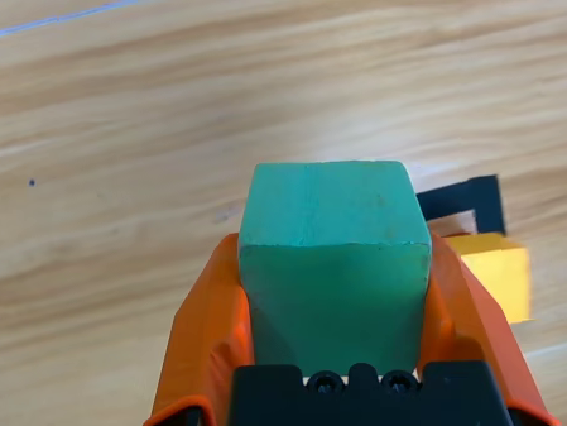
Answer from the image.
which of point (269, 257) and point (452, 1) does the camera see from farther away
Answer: When point (269, 257) and point (452, 1) are compared by camera distance, the farther is point (452, 1).
